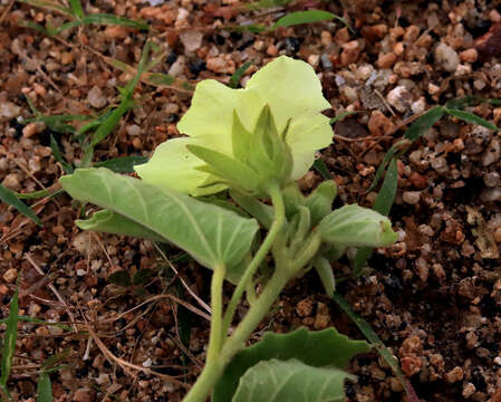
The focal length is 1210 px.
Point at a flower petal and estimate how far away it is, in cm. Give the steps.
Location: (292, 104)
Edge pixels: (271, 61), (312, 162)
Size in pixels = √((312 − 271)² + (162 − 61)²) = 109 px
Real size ≈ 2.0 cm
Distance = focal length × real size ÷ size in pixels = 1210 × 2.0 ÷ 109 = 22.2 cm
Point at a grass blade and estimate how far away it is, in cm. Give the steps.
Location: (117, 111)
Edge pixels: (83, 166), (151, 42)
Size in pixels = √((151 − 83)² + (166 − 42)²) = 141 px
Real size ≈ 3.3 cm
Distance = focal length × real size ÷ size in pixels = 1210 × 3.3 ÷ 141 = 28.3 cm
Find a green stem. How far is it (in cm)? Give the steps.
Location: (258, 256)
Edge pixels: (223, 335), (281, 193)
Size in pixels = √((281 − 223)² + (335 − 193)²) = 153 px
Real size ≈ 2.8 cm
Distance = focal length × real size ÷ size in pixels = 1210 × 2.8 ÷ 153 = 22.1 cm
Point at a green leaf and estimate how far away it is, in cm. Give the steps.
Location: (169, 214)
Edge pixels: (64, 176), (249, 248)
Size in pixels = √((249 − 64)² + (248 − 176)²) = 199 px
Real size ≈ 3.5 cm
Distance = focal length × real size ÷ size in pixels = 1210 × 3.5 ÷ 199 = 21.3 cm
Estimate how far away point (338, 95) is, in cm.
28.2
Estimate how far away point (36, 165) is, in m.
0.284
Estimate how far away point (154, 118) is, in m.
0.287
